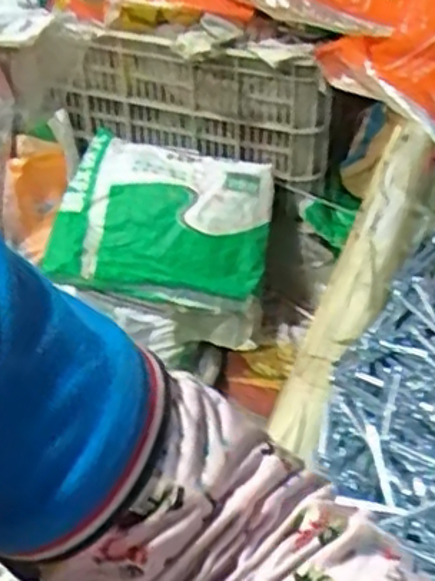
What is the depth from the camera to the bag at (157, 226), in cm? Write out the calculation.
Edges: (55, 214), (265, 259)
Physical span across the view ≈ 36.0 cm
Apparent span = √((265 − 55)² + (259 − 214)²) = 215 px
Focal length ≈ 820 px
Distance = focal length × physical span / apparent span = 820 × 36.0 / 215 = 137.3 cm
